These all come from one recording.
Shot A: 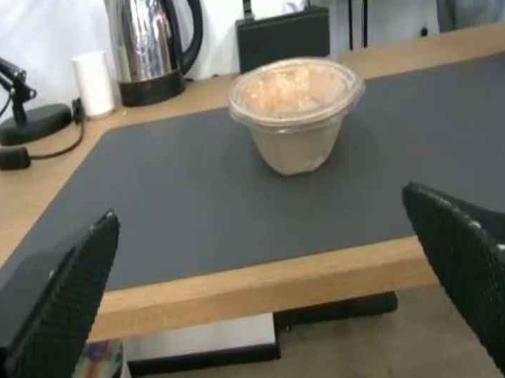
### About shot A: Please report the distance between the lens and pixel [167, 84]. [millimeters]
730

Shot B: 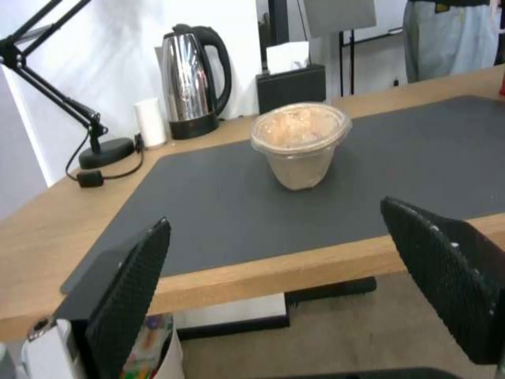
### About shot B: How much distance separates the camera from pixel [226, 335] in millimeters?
1267

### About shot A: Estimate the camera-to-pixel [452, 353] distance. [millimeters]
1245

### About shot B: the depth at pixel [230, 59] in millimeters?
816

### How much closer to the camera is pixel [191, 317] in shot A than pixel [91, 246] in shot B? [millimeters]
98

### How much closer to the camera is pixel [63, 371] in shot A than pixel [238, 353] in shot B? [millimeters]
1099

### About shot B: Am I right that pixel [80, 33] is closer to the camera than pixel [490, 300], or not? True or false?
False

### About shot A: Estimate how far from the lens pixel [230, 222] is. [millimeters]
316

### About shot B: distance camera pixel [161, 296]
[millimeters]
247

